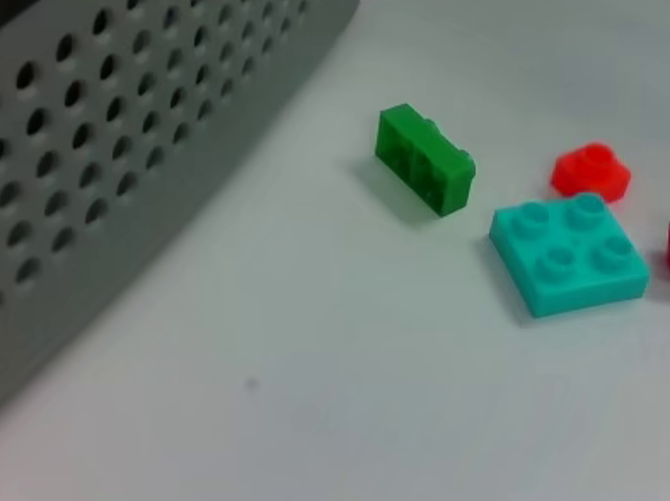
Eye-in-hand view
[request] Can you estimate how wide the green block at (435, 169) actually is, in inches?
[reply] roughly 0.7 inches
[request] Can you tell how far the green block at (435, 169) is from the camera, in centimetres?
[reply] The camera is 28.1 centimetres from the green block at (435, 169).
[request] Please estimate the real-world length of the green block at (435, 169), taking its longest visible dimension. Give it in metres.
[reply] close to 0.034 metres
